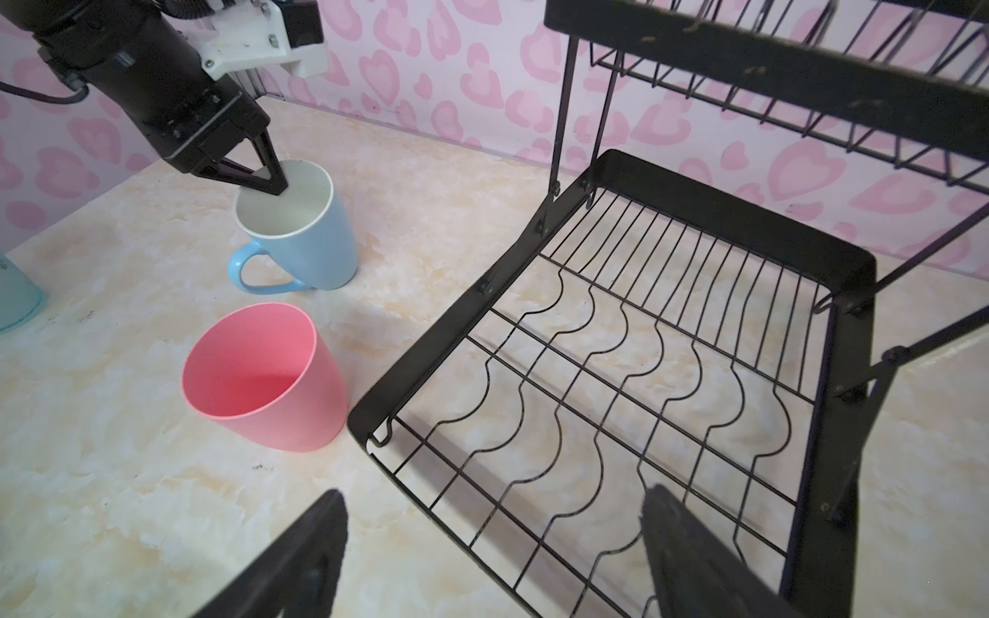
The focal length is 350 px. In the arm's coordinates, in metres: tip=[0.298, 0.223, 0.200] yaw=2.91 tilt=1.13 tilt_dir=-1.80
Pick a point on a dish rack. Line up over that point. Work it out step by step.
Dish rack: pixel (654, 348)
Where the gripper would land: (491, 563)
Gap right in the picture ≈ 0.150 m
Gap up in the picture ≈ 0.153 m
Picture right, in the arm's axes = (cos(yaw), sin(yaw)) = (cos(2.91), sin(2.91)) = (-0.973, 0.230)
Picture up, in the arm's axes = (-sin(yaw), cos(yaw)) = (-0.230, -0.973)
Move = gap right × picture right + gap up × picture up = 0.150 × (-0.973, 0.230) + 0.153 × (-0.230, -0.973) = (-0.181, -0.114) m
New position = tip + move = (0.298, 0.223) + (-0.181, -0.114) = (0.117, 0.109) m
Distance to move = √((-0.181)² + (-0.114)²) = 0.214 m
Lined up before the move (within 0.02 m)? 0.214 ≥ 0.02, so no
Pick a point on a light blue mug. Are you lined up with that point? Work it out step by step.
Light blue mug: pixel (293, 215)
Where the gripper would land: (491, 563)
Gap right in the picture ≈ -0.198 m
Gap up in the picture ≈ 0.260 m
Picture right, in the arm's axes = (cos(yaw), sin(yaw)) = (cos(2.91), sin(2.91)) = (-0.973, 0.230)
Picture up, in the arm's axes = (-sin(yaw), cos(yaw)) = (-0.230, -0.973)
Move = gap right × picture right + gap up × picture up = -0.198 × (-0.973, 0.230) + 0.260 × (-0.230, -0.973) = (0.133, -0.299) m
New position = tip + move = (0.298, 0.223) + (0.133, -0.299) = (0.431, -0.076) m
Distance to move = √(0.133² + (-0.299)²) = 0.327 m
Lined up (within 0.02 m)? 0.327 ≥ 0.02, so no
